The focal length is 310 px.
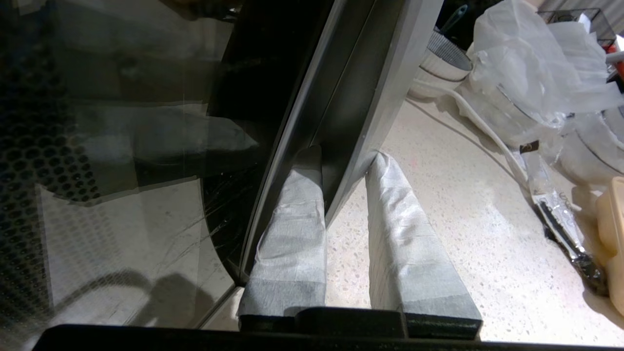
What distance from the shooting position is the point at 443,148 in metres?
0.456

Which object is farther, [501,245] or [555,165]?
[555,165]

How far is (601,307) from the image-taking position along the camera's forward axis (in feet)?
1.185

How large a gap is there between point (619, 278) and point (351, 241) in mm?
333

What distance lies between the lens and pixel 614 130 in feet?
1.422

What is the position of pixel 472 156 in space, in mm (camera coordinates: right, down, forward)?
(238, -28, 461)

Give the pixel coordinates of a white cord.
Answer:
[488, 131]

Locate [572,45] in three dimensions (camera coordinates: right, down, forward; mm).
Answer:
(353, -176, 414)

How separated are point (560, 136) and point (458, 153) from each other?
0.527 feet

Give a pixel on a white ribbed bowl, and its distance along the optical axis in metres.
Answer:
(441, 60), 0.435 metres

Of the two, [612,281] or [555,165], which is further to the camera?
[555,165]

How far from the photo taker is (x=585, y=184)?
48.5cm

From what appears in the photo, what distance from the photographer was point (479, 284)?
0.321 metres

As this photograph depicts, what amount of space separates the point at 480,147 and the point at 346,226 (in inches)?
11.73

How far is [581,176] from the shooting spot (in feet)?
1.577

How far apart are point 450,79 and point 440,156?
0.115 meters

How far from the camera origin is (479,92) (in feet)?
1.495

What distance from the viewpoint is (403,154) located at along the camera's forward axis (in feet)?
1.368
